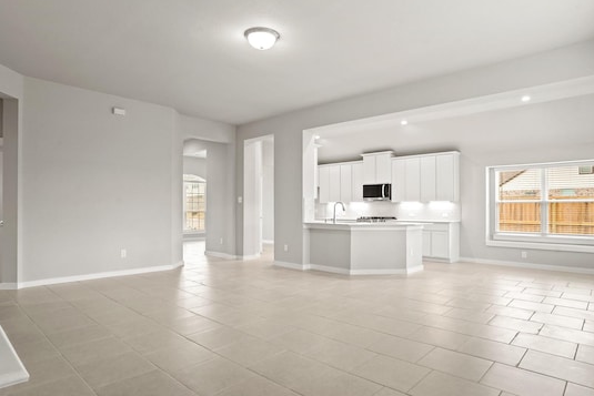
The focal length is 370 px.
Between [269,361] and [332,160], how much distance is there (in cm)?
820

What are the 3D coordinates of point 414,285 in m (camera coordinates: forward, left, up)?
(5.41, -1.75, -1.31)

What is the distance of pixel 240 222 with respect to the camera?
328 inches

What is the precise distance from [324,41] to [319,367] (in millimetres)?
3359

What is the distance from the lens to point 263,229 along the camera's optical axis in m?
12.8

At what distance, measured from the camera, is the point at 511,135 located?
7.08m

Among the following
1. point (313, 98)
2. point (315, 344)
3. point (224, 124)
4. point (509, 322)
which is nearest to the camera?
point (315, 344)

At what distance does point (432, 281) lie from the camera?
5760 mm

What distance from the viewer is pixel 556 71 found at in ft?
13.9

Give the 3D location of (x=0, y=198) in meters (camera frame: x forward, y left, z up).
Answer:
(5.65, 4.49, 0.00)

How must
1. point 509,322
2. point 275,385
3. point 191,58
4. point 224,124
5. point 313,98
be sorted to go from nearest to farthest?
point 275,385, point 509,322, point 191,58, point 313,98, point 224,124

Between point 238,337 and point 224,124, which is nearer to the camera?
point 238,337

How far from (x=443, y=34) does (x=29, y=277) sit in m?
6.33

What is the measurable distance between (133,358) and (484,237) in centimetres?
739

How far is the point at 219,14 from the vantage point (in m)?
3.60

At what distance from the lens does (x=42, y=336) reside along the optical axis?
10.7ft

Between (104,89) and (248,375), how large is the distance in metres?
5.28

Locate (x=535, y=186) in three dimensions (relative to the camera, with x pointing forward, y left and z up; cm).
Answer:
(763, -499, 23)

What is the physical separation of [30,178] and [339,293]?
15.5ft

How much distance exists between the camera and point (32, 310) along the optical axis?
4125mm

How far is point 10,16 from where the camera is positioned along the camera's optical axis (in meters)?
3.68

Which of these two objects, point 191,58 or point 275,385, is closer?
point 275,385
